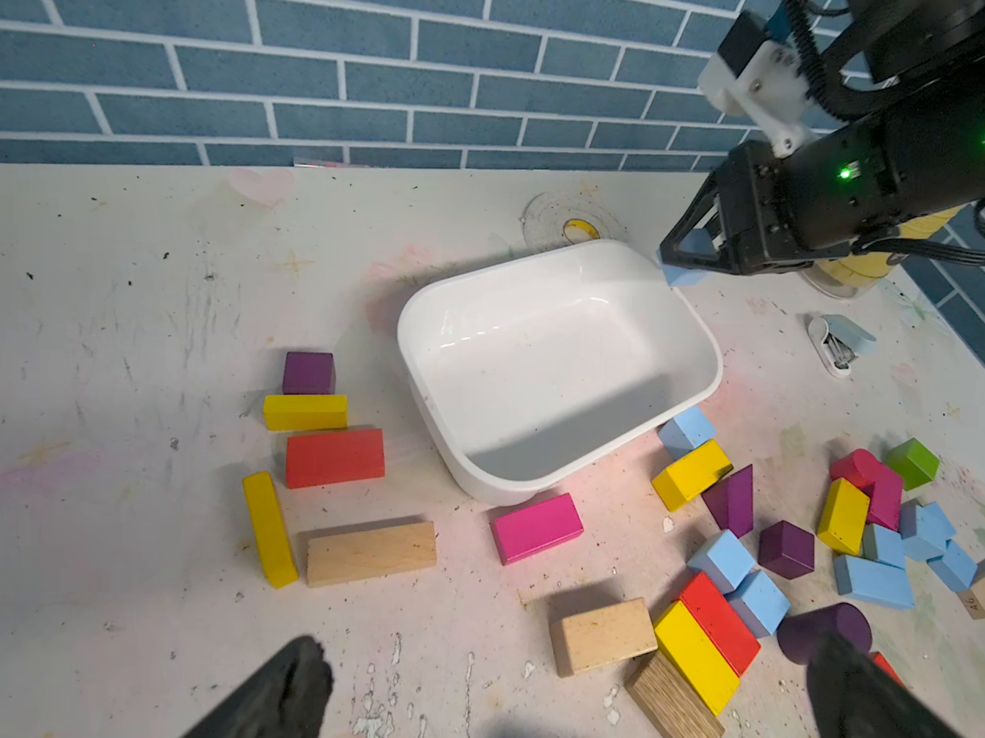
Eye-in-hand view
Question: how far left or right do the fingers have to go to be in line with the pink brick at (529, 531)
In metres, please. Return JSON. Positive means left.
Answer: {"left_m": 0.024}

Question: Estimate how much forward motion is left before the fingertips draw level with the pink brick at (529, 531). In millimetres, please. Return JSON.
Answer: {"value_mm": 190}

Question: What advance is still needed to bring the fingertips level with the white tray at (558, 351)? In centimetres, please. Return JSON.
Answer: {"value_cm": 33.3}

